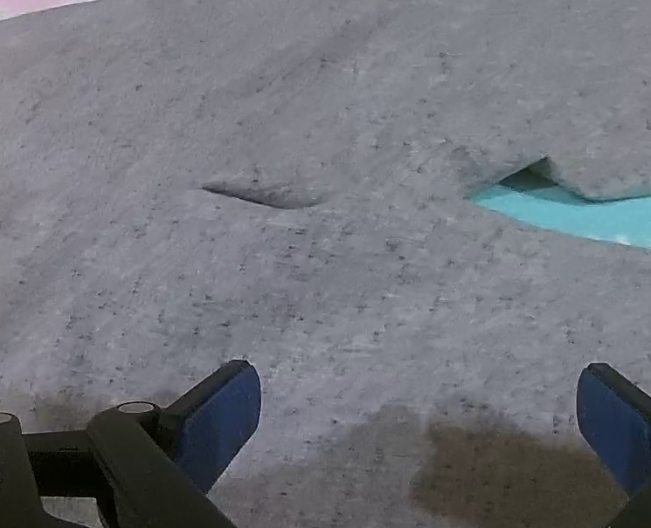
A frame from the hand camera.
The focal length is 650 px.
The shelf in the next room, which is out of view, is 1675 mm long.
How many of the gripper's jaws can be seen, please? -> Two jaws
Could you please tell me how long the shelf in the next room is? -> The shelf in the next room is 1675 mm long.
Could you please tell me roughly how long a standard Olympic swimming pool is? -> About 50 metres
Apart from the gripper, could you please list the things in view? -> Grey fabric, a teal surface, a pink patch in the corner, and shadows
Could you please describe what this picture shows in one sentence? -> A robot gripper's open jaws are above a speckled grey fabric with a small crease, and a bright teal surface shows at the right.
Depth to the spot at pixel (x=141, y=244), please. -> The depth is 25.3 cm.
